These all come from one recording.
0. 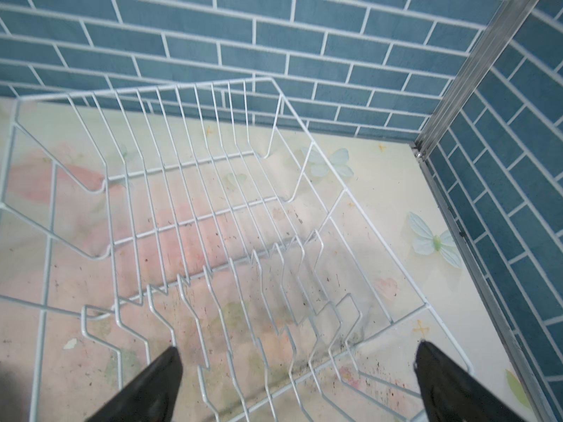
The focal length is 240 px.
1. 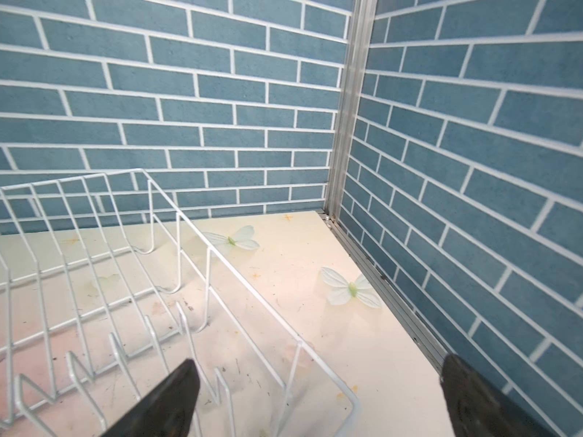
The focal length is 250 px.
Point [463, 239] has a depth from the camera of 31.7 centimeters.
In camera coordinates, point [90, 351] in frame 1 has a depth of 29.1 centimeters.
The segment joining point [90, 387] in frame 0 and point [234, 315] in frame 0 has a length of 15.2 centimeters.
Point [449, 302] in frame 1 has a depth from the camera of 34.6 centimeters.
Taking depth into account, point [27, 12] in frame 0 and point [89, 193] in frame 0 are 29.5 centimeters apart.
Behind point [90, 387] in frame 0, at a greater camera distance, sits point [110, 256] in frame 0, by 8.2 centimeters.
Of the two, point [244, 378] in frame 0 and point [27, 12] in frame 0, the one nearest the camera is point [244, 378] in frame 0.
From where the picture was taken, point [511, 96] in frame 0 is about 39.8 centimeters away.
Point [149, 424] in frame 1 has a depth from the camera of 7.2 centimeters.
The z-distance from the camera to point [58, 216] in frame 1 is 50.4 centimeters.
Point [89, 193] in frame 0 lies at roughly 38.4 centimeters from the camera.
